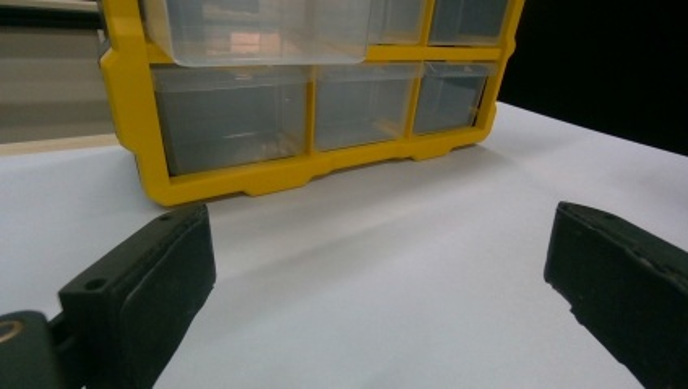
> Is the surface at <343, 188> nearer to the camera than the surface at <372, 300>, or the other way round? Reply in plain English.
The surface at <372, 300> is the nearer one.
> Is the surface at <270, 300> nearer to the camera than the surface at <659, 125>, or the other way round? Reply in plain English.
The surface at <270, 300> is the nearer one.
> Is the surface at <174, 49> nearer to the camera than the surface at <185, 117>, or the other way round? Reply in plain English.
The surface at <174, 49> is the nearer one.
